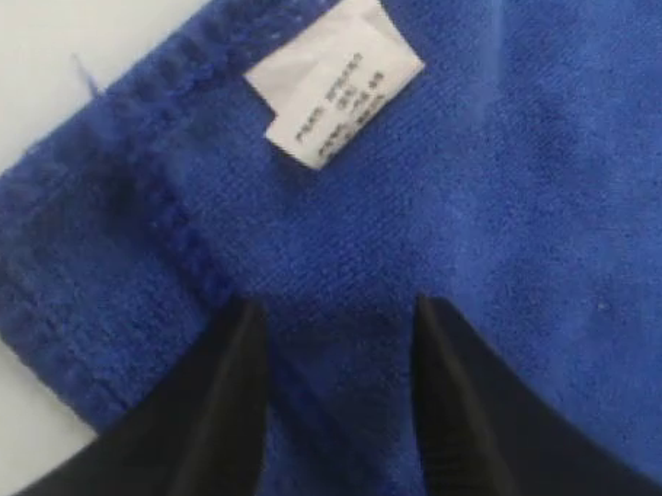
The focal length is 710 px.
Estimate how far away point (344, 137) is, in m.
0.120
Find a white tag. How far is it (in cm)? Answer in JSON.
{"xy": [335, 77], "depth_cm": 11.7}
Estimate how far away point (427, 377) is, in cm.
10.3
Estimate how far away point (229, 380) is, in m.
0.089
